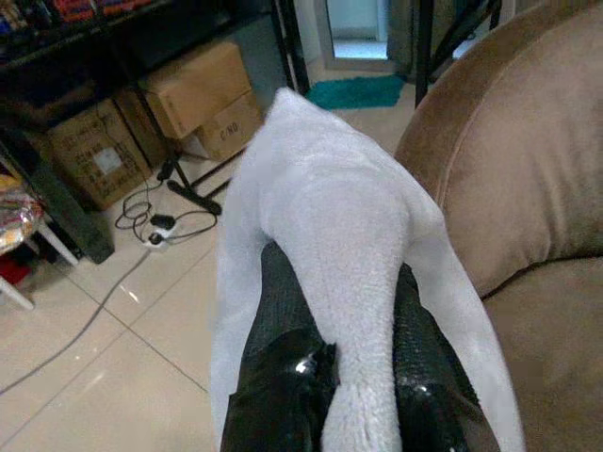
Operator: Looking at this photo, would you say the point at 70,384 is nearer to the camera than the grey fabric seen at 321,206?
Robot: No.
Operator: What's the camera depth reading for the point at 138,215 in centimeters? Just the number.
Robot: 154.2
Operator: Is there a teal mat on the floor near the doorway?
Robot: Yes, a teal mat lies on the floor near the doorway.
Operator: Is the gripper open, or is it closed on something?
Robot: The gripper looks closed on a piece of white cloth, which is pinched between its black fingers.
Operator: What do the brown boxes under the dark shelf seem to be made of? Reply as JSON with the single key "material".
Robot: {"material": "cardboard"}
